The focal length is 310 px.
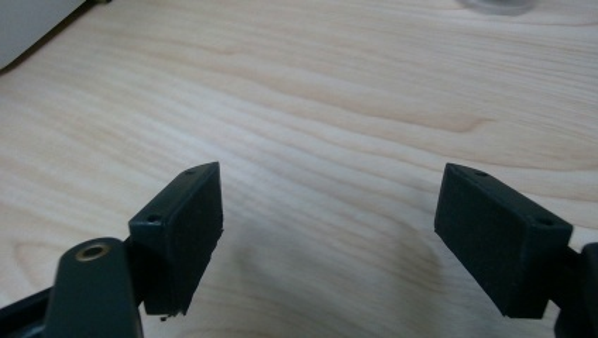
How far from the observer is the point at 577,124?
0.134 metres

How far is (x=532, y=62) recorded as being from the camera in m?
0.156

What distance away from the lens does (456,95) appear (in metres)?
0.147

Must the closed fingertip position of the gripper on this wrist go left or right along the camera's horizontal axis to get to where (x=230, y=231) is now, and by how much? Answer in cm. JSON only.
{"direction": "left", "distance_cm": 3.4}

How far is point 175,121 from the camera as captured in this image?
14.6 centimetres

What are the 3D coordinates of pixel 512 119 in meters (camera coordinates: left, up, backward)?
(-0.096, 0.022, -0.137)

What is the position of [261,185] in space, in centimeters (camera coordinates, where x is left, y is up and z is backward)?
(1.5, -0.7, -12.5)

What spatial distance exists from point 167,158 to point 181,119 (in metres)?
0.023

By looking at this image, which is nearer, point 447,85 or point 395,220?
point 395,220

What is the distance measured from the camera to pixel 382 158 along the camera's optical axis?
0.129 meters

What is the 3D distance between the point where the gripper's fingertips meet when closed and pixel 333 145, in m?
0.028

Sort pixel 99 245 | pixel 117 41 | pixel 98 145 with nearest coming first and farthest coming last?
pixel 99 245
pixel 98 145
pixel 117 41

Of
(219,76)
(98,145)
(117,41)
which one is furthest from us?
(117,41)

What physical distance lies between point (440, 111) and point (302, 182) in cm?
7.4

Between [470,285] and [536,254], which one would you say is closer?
[536,254]

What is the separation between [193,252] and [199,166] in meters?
0.027

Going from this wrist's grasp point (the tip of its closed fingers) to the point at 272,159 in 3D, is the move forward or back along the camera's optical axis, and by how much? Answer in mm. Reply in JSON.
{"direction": "forward", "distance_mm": 19}

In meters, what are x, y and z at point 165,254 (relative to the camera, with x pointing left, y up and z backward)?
(0.028, -0.018, -0.064)

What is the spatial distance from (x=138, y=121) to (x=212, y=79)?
4.2 cm

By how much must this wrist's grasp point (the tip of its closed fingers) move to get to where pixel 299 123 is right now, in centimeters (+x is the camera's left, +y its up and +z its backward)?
(0.8, 2.8, -2.9)

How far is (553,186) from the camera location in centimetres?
11.8

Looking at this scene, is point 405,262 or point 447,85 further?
point 447,85

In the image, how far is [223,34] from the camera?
18.3cm

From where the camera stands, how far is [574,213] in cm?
11.2

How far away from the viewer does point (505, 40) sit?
0.550 feet

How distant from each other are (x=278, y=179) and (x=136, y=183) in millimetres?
60

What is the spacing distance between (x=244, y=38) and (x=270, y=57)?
24 mm
